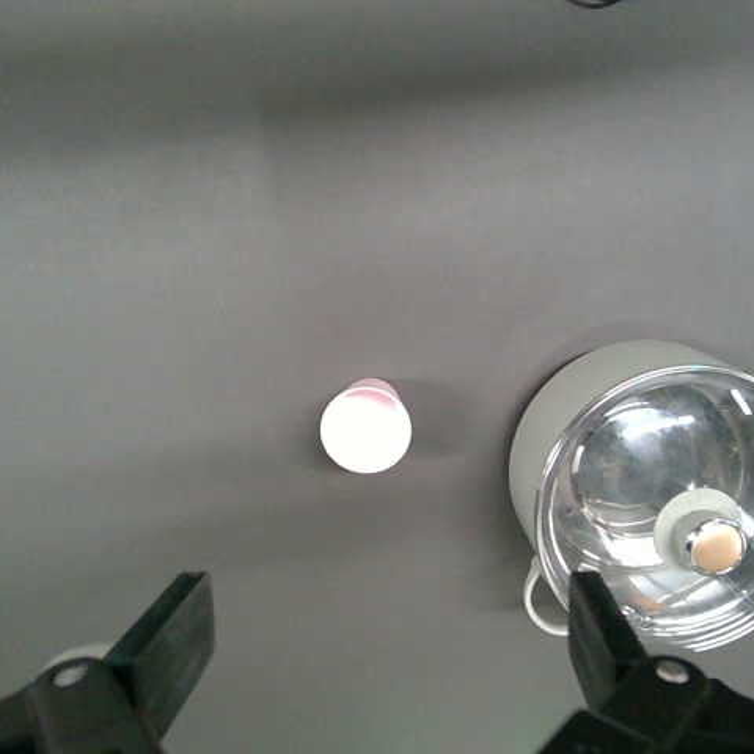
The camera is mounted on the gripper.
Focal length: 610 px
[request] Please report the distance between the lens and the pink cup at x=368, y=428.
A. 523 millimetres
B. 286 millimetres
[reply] A
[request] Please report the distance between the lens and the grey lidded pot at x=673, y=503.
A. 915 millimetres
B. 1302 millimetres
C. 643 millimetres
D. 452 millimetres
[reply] D
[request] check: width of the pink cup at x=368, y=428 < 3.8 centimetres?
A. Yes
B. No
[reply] B
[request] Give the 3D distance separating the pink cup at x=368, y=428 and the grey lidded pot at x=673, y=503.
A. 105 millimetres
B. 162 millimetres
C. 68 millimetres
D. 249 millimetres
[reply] D
